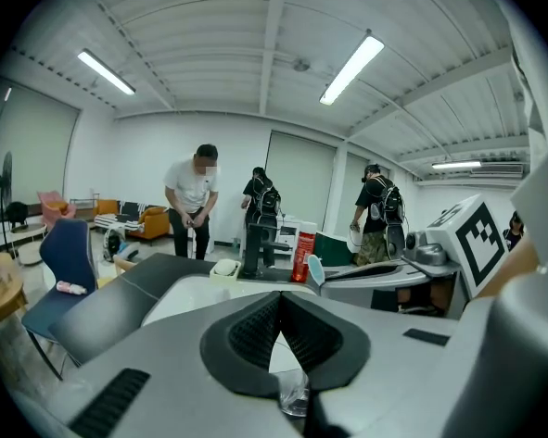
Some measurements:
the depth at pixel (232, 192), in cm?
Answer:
268.6 cm
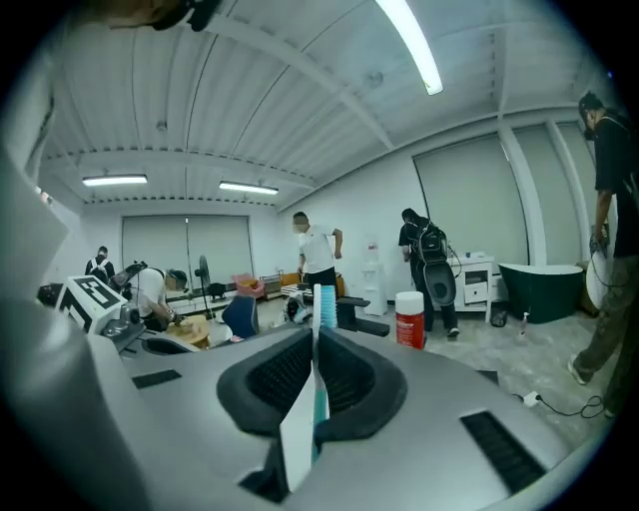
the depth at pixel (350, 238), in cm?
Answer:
307.5 cm
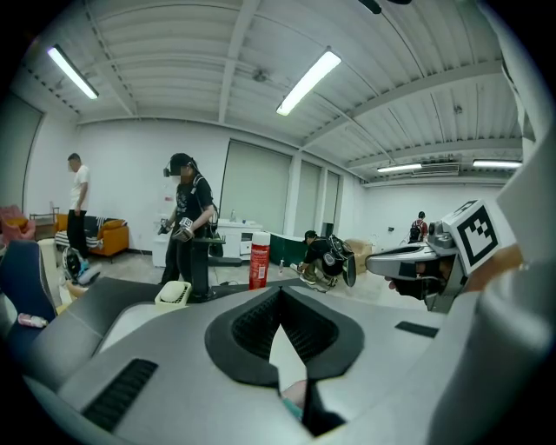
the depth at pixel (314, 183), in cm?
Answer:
356.4 cm
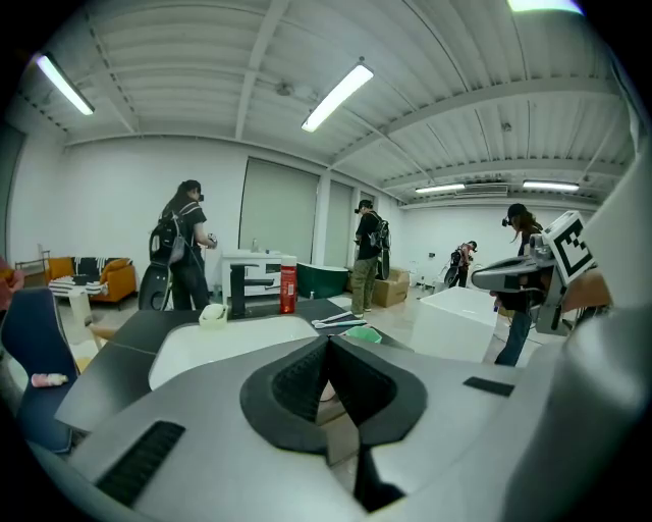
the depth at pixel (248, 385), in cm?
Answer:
4.9 cm
